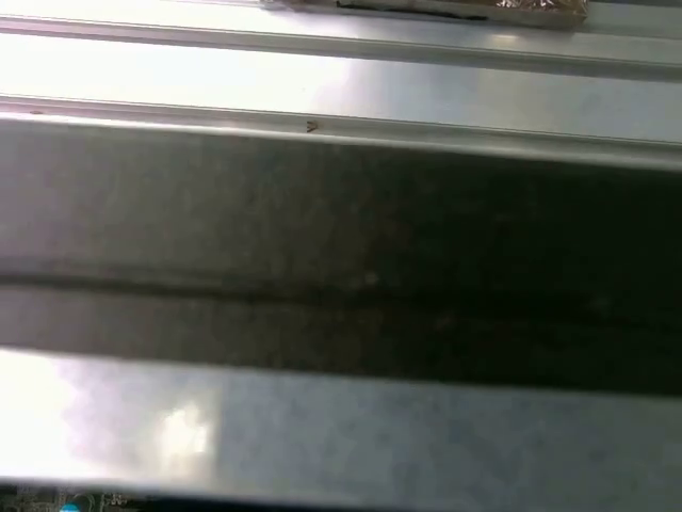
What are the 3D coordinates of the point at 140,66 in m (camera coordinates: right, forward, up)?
(-0.096, 0.203, 0.094)

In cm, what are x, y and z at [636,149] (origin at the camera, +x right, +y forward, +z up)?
(14.5, 20.3, 5.4)

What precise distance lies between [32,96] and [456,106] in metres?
0.204

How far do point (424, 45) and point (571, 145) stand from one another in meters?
0.087

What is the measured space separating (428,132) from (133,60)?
147 mm

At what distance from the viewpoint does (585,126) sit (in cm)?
20.2

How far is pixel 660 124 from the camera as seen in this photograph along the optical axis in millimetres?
202

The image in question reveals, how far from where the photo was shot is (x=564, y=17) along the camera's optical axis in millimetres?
198

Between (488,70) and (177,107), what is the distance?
152mm

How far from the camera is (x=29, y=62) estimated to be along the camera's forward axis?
0.202 meters

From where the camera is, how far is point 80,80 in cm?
20.2

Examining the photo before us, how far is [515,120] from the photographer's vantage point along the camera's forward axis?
20.3 centimetres

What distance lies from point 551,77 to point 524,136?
0.033 meters

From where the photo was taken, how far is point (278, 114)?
0.669 ft

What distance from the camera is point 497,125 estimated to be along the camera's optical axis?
20.3 cm

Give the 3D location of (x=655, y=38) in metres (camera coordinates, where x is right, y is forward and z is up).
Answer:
(0.157, 0.207, 0.109)

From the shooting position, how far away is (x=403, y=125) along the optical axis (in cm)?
20.3

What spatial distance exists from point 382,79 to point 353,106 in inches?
0.77
